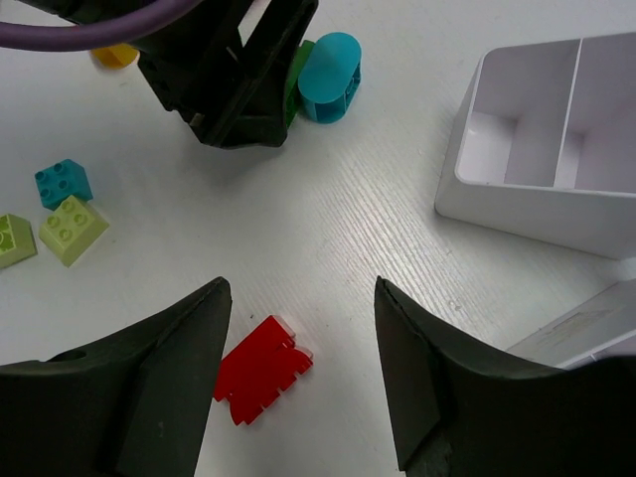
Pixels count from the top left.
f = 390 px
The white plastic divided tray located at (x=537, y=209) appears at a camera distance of 0.23 meters.
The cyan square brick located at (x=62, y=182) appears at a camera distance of 0.31 meters.
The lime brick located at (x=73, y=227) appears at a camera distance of 0.30 meters.
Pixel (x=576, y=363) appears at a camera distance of 0.19 meters.
